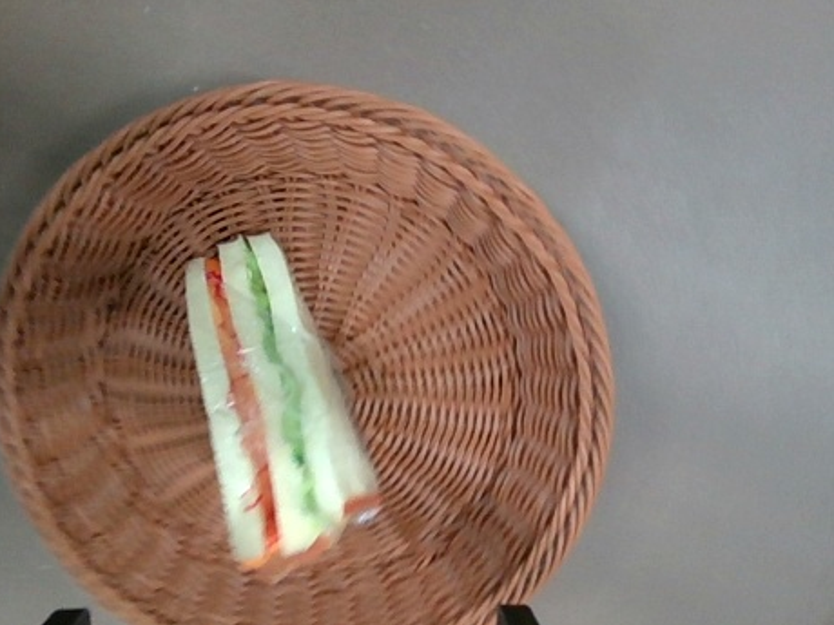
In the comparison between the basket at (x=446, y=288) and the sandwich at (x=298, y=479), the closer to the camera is the sandwich.
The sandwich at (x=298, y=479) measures 0.06m across.
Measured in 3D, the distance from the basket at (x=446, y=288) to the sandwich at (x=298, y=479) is 0.13m.
